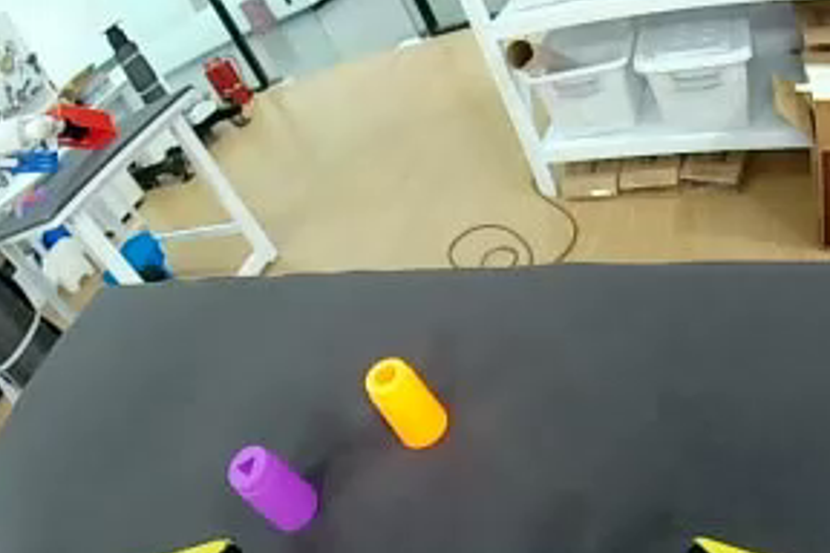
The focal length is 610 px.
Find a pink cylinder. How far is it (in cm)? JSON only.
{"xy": [283, 499], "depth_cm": 35.3}
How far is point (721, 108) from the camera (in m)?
1.436
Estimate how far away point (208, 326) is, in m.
0.580
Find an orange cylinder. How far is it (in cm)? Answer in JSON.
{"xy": [407, 401], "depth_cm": 35.7}
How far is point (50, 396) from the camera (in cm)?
63.9
